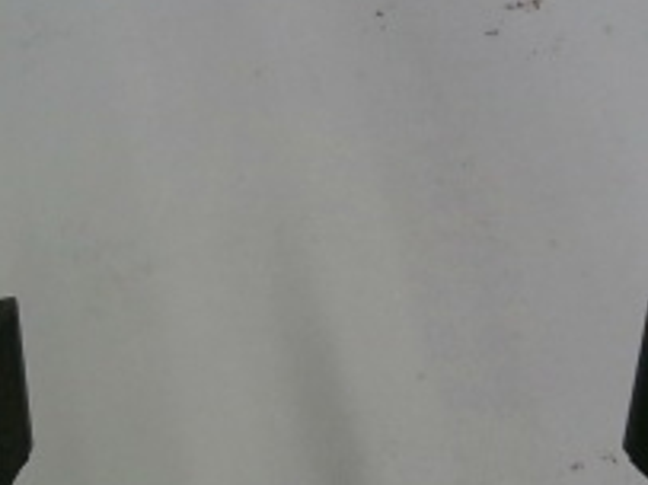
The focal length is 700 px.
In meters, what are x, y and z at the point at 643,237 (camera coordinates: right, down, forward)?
(0.110, -0.001, 0.253)

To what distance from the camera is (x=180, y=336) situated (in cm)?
23.3

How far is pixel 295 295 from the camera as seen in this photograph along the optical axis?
23.9 centimetres

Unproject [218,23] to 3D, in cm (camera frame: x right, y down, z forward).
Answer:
(-4.0, -8.1, 26.2)

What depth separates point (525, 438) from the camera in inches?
9.19

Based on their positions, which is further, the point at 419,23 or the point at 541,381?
the point at 419,23

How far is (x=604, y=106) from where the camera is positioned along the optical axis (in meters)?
0.264

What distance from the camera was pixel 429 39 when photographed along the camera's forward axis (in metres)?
0.266

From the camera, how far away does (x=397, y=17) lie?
0.267 metres

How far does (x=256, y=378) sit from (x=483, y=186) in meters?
0.104

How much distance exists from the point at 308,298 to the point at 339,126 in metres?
0.064

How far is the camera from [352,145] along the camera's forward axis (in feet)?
0.834

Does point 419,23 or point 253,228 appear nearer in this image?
point 253,228

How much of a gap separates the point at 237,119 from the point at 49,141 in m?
0.069

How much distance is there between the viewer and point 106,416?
8.85 inches

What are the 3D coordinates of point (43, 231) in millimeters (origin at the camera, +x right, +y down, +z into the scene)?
(-100, -4, 239)

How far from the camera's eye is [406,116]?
0.847 ft

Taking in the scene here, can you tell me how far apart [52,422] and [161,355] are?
0.043 m

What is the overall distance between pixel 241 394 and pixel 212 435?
17 millimetres

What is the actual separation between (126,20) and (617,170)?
187 mm
